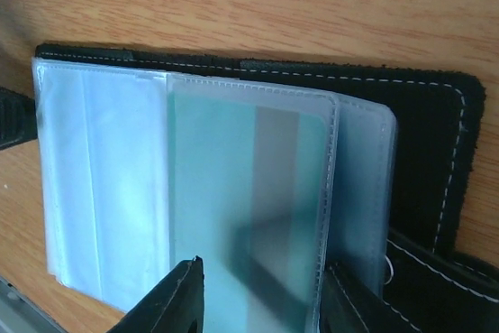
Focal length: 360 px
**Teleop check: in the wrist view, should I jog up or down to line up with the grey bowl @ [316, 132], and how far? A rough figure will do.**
I can't spot any grey bowl.

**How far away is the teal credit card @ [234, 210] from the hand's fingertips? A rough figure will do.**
Around 20 millimetres, I'd say.

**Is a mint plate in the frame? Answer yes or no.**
no

